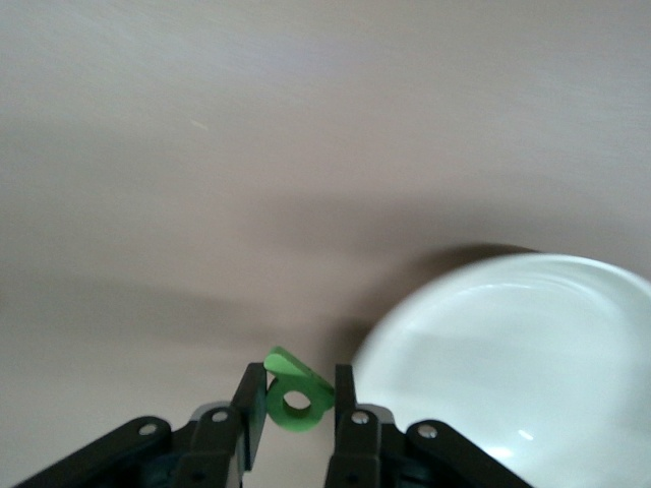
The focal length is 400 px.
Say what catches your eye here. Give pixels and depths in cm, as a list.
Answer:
- beige plate (509, 356): 23.0 cm

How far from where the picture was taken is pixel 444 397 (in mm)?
236

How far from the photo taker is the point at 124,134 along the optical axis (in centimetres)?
19.5

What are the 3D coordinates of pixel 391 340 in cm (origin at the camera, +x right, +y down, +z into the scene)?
(3.5, 5.2, 21.6)

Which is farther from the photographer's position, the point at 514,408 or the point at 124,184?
the point at 514,408

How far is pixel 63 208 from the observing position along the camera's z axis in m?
0.20

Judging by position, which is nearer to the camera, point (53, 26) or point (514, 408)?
point (53, 26)

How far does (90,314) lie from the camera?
0.727 ft

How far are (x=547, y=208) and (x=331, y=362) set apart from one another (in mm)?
148

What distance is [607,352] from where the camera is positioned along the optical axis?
22.9 centimetres

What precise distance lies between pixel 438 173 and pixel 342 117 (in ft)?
0.19

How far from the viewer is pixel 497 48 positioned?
188 mm

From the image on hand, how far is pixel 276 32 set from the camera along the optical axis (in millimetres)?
184

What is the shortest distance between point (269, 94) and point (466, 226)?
12.3cm

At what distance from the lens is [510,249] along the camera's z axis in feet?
0.71

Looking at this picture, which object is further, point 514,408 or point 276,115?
point 514,408

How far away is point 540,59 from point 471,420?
0.21m

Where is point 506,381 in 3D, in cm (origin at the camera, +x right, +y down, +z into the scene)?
(10.7, 8.2, 23.5)
